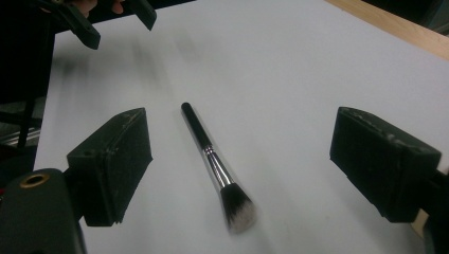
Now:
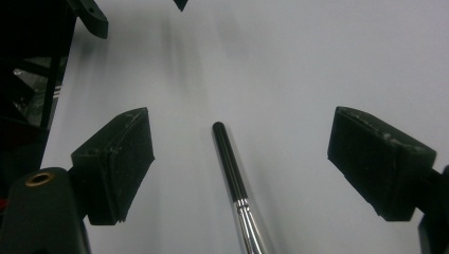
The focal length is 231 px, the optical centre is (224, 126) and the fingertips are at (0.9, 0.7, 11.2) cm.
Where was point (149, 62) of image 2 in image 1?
[126, 72]
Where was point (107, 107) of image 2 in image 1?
[93, 107]
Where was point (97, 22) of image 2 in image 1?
[92, 37]
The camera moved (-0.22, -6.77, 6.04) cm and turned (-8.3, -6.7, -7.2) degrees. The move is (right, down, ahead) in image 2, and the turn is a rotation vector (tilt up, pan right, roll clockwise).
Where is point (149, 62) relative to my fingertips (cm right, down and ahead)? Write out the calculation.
Same point in image 1: (126, 72)
Lens distortion: small
Corrected for the turn = (126, 72) rotated by (8.3, 6.7, 7.2) degrees = (162, 28)
Disparity in y = 28 - 62 = -34 px
Pixels from centre = 28 - 126 = -98 px
Depth = (focal length * move down - pixels from centre * move ahead) / disparity = (231 * (-6.77) - (-98) * 6.04) / (-34) = (-1563.87 - (-591.92)) / (-34) = -971.95 / (-34) = 28.6 cm
Right of the camera = (x - centre x) * depth / focal length = (149 - 224) * 28.6 / 231 = -9.3 cm
Down from the camera = (y - centre y) * depth / focal length = (62 - 126) * 28.6 / 231 = -7.9 cm
Offset = (right, down, depth) - fingertips = (-9.3, -7.9, 28.6) - (0.9, 0.7, 11.2) = (-10.2, -8.6, 17.4) cm
Would closing now pinch that exact spot? no
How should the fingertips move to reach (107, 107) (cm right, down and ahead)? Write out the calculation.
Same point in image 1: (93, 107)
Lens distortion: small
Corrected for the turn = (93, 107) rotated by (8.3, 6.7, 7.2) degrees = (129, 60)
Disparity in y = 60 - 107 = -47 px
Pixels from centre = 60 - 126 = -66 px
Depth = (focal length * move down - pixels from centre * move ahead) / disparity = (231 * (-6.77) - (-66) * 6.04) / (-47) = (-1563.87 - (-398.64)) / (-47) = -1165.23 / (-47) = 24.8 cm
Right of the camera = (x - centre x) * depth / focal length = (107 - 224) * 24.8 / 231 = -12.6 cm
Down from the camera = (y - centre y) * depth / focal length = (107 - 126) * 24.8 / 231 = -2.0 cm
Offset = (right, down, depth) - fingertips = (-12.6, -2.0, 24.8) - (0.9, 0.7, 11.2) = (-13.5, -2.7, 13.6) cm
Would closing now pinch that exact spot? no
